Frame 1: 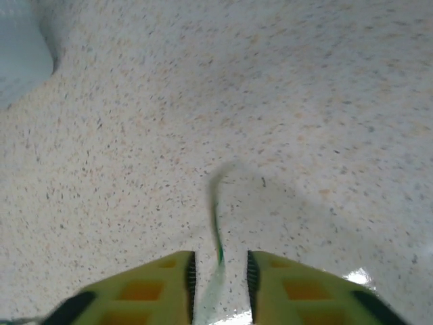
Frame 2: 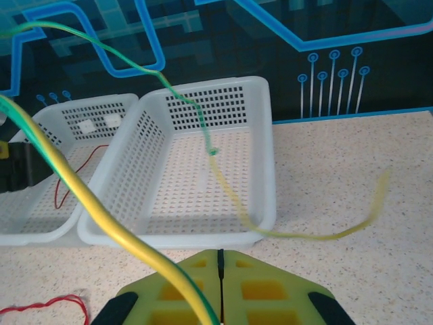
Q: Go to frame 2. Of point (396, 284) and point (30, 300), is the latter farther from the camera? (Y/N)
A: Y
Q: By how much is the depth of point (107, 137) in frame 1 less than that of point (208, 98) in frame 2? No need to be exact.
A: 310 mm
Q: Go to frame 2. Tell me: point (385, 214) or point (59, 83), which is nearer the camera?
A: point (385, 214)
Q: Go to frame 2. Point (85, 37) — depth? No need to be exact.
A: 494 mm
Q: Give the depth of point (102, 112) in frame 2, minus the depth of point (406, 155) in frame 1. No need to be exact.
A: 418 mm
